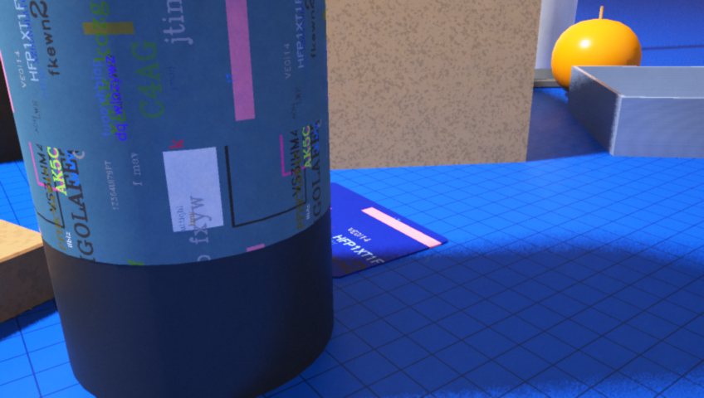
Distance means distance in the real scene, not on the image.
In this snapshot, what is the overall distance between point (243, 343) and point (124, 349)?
1.07 inches

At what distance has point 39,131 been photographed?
0.119 meters

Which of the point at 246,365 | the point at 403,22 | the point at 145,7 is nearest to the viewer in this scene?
the point at 145,7

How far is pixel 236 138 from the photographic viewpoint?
4.71 inches

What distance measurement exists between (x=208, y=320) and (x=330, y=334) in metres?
0.046

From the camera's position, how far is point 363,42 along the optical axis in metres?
0.291

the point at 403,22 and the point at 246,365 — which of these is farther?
the point at 403,22

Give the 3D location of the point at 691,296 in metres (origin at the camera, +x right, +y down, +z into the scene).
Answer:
(0.109, 0.031, 0.186)

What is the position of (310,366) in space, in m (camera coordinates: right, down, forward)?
(-0.011, 0.045, 0.155)

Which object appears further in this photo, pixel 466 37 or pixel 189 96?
pixel 466 37

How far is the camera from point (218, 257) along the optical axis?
4.98 inches

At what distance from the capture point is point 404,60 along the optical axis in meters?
0.296

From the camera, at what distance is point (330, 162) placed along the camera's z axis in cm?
31.2

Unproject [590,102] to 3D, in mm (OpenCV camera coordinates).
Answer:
(158, -64, 381)

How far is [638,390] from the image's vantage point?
0.144m

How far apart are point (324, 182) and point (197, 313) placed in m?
0.045

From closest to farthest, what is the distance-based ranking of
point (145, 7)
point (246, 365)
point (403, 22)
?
point (145, 7) → point (246, 365) → point (403, 22)

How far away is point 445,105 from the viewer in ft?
1.007

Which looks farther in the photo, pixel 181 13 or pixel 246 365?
pixel 246 365

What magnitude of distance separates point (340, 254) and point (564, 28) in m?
0.528

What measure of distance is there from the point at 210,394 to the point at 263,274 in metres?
0.032

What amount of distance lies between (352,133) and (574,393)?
7.58 inches

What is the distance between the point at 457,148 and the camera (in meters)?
0.316
